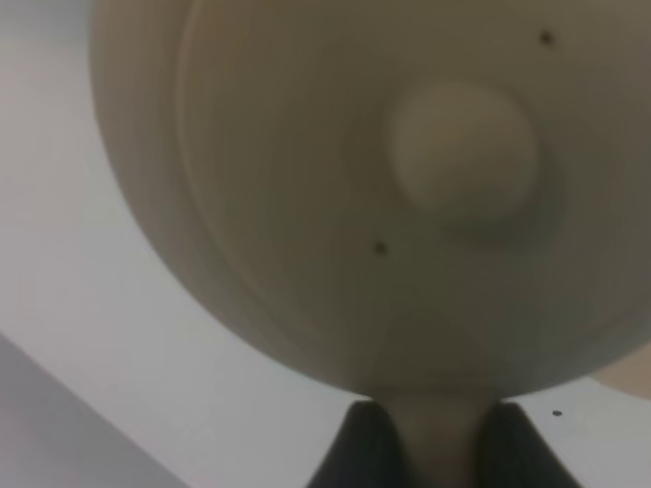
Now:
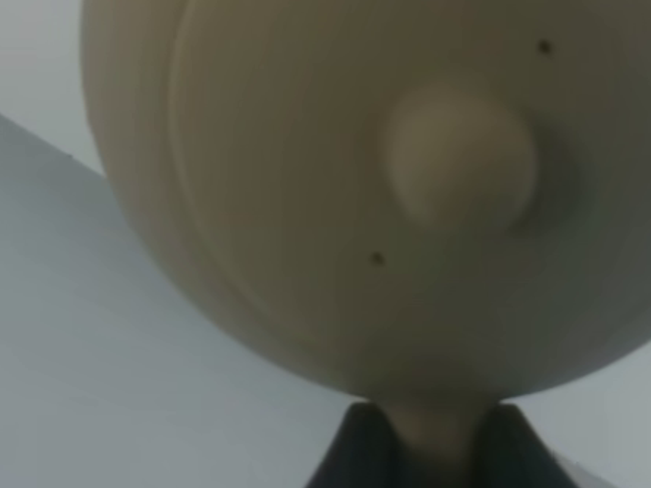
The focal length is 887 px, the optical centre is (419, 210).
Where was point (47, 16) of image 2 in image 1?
out of view
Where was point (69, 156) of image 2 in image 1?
out of view
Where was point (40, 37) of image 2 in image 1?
out of view
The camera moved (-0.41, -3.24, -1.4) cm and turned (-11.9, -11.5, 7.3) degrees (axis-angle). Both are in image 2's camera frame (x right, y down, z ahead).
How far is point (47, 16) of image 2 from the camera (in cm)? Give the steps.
In image 1: out of view, so can't triangulate
Depth by eye ≈ 30.0 cm
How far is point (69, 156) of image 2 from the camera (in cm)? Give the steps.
In image 1: out of view, so can't triangulate
Depth by eye ≈ 37.8 cm
